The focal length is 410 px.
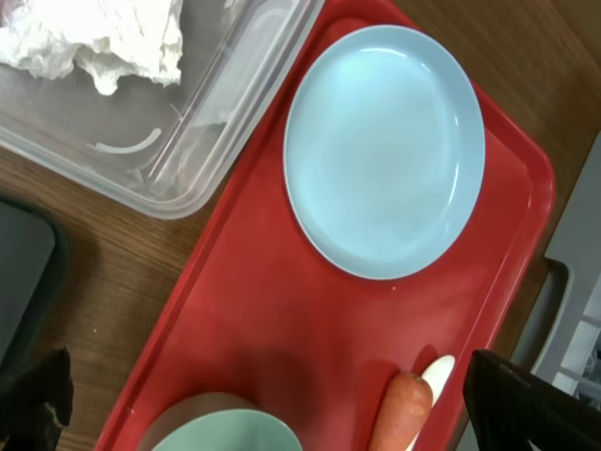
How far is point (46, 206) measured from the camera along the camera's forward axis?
0.22 metres

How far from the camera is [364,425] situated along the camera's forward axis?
35.3 centimetres

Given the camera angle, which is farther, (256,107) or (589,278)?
(589,278)

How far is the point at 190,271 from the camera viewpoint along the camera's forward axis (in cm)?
26.1

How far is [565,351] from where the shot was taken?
15.31 inches

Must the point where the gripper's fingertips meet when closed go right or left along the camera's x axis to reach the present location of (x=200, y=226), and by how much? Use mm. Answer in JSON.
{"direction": "left", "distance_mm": 59}

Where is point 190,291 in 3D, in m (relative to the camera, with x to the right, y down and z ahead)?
(-0.074, 0.044, 0.268)

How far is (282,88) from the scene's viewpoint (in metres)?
0.28

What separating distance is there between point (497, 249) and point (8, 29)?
41.3 centimetres

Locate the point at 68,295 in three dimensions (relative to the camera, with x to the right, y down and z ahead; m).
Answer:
(-0.140, 0.042, 0.235)

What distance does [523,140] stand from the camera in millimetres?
384

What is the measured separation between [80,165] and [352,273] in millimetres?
200

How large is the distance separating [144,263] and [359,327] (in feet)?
0.59

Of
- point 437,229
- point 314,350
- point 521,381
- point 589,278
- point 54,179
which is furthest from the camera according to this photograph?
point 589,278

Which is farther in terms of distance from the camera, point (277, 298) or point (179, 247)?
point (277, 298)

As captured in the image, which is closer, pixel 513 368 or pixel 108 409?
pixel 513 368

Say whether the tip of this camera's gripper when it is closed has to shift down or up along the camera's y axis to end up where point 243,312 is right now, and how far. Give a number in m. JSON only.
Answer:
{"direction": "down", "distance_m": 0.028}

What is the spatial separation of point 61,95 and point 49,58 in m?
0.03

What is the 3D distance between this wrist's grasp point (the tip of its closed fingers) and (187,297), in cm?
18.6

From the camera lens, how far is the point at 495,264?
404mm

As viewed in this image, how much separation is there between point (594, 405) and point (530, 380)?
0.38 meters

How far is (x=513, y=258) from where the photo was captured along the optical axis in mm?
407

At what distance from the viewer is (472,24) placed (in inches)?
14.02

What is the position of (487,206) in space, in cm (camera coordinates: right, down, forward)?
(17.2, -1.8, 38.8)

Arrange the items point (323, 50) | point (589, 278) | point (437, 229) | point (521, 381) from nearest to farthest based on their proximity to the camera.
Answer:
1. point (521, 381)
2. point (323, 50)
3. point (437, 229)
4. point (589, 278)

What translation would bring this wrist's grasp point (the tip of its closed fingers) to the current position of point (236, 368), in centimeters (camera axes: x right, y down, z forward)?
(-3.9, 7.0, 19.5)

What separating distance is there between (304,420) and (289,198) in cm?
17.9
